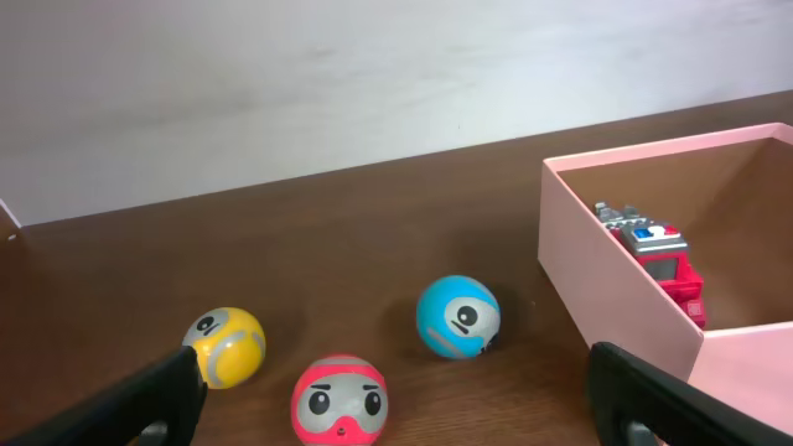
**If the blue ball at [459, 311] were turned to face the yellow ball at [224, 336], would it be facing to the left or right in the photo?
A: right
B: left**
B: left

**Should a stitched panorama frame go on the right or left edge to reveal more space on the yellow ball at [224, 336]'s side of the gripper?
A: left
B: right**
A: left

**Where would you grab the box at [706, 181], its right or left side, to pull it out toward the nearest side edge of the image?
A: right
B: left**
A: right

**To approach the blue ball at [459, 311] from its side facing away from the gripper, should you come in from the right or left, in the camera's view?
A: right
B: left**
A: right

